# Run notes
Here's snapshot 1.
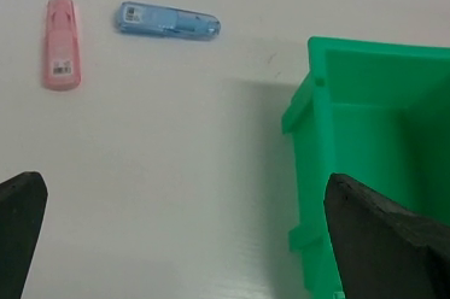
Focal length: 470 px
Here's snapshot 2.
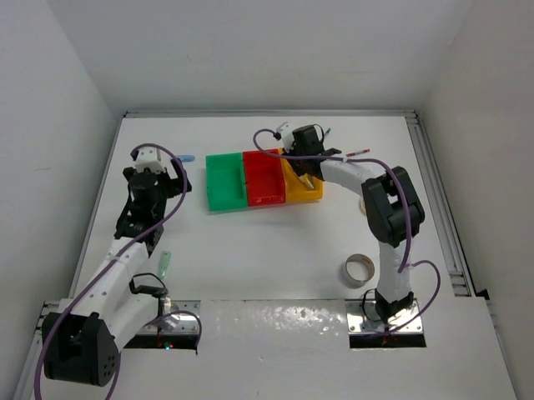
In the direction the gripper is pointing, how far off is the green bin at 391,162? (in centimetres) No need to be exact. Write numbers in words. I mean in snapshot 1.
thirteen centimetres

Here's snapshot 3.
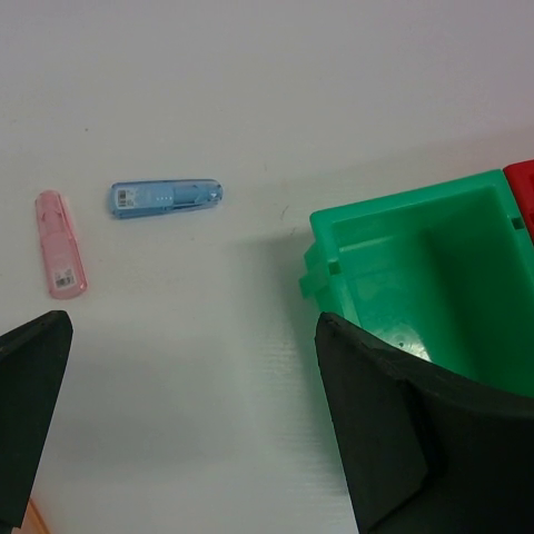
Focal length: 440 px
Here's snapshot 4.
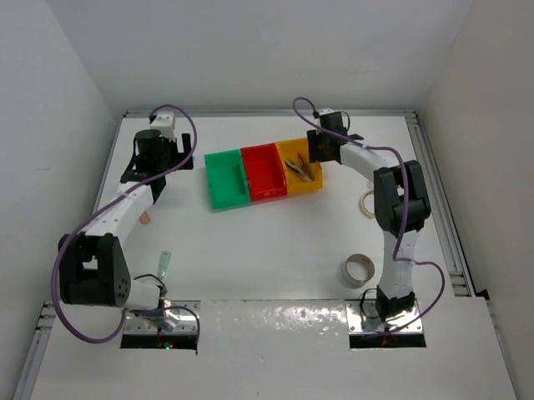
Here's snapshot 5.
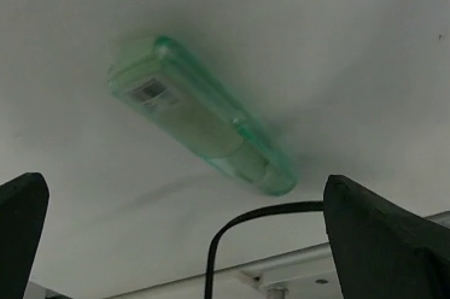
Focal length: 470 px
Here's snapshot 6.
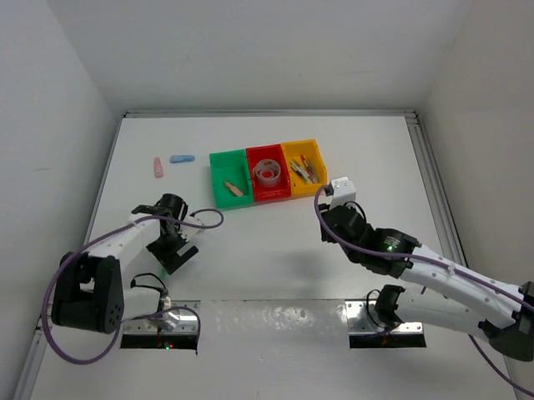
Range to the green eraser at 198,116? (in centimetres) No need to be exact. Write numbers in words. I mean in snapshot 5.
fifteen centimetres

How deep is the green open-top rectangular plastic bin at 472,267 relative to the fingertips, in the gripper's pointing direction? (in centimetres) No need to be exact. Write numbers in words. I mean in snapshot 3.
eleven centimetres

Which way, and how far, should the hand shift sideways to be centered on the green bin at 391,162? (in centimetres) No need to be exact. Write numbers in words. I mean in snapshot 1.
right fifteen centimetres

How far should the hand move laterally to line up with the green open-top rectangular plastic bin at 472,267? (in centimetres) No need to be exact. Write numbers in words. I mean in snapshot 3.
right nineteen centimetres

